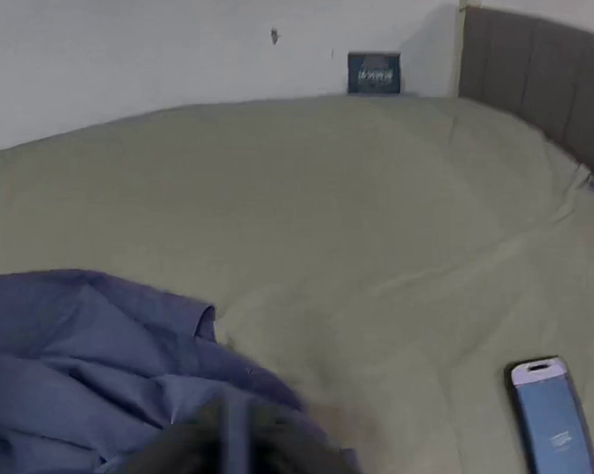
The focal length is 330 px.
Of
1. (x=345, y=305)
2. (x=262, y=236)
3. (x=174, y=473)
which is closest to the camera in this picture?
(x=174, y=473)

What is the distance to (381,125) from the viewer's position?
2.286 feet

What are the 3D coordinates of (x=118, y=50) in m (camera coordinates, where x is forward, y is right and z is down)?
(0.818, -0.515, -0.587)

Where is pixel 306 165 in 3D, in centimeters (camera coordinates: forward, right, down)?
(53.6, 1.7, -11.5)

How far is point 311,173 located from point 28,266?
43.6 cm

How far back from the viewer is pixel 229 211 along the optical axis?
434 mm

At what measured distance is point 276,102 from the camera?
0.90 m

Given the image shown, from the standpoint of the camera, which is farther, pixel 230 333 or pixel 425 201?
pixel 425 201

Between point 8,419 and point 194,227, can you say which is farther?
point 194,227

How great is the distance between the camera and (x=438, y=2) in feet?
2.86

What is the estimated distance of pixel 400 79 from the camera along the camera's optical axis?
1021mm

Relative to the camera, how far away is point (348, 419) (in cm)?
22.5

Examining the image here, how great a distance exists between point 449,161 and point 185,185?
445 millimetres

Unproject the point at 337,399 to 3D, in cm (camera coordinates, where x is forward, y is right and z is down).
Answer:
(23.7, 3.5, 12.3)

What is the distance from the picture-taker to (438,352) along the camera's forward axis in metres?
0.27

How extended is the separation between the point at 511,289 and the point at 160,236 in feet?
1.36

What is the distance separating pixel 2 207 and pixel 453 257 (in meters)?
0.76

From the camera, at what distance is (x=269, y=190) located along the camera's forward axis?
47.4 cm

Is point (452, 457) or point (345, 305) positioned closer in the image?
point (452, 457)

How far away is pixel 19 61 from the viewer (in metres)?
0.73

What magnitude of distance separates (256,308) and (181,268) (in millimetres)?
103

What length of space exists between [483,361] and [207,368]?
0.23 m

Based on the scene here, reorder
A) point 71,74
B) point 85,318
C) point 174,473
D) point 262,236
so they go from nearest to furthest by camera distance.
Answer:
point 174,473
point 85,318
point 262,236
point 71,74
